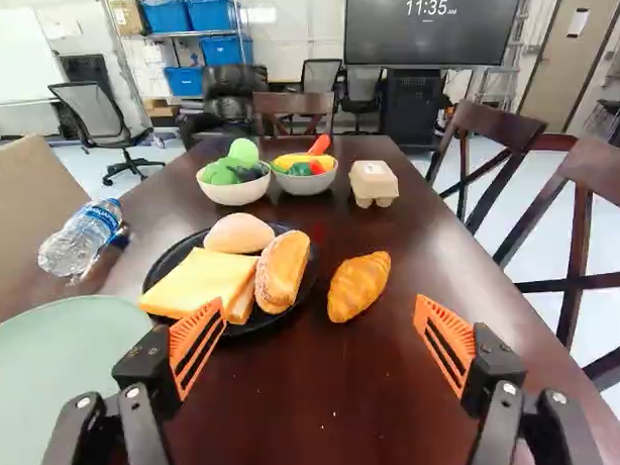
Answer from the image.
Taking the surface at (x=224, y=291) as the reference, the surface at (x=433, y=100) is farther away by 2.46 m.
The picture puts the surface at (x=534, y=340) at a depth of 0.27 m.
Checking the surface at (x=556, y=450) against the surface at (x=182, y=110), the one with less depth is the surface at (x=556, y=450).
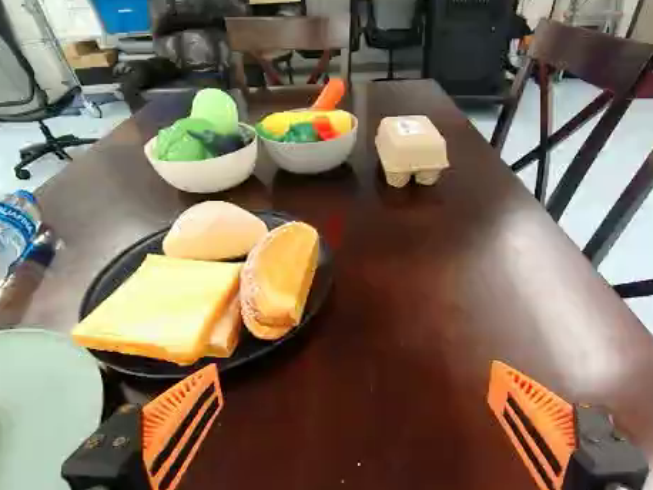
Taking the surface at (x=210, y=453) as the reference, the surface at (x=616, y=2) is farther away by 3.00 m.
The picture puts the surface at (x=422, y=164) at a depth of 0.51 m.
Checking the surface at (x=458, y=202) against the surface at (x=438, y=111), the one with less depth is the surface at (x=458, y=202).
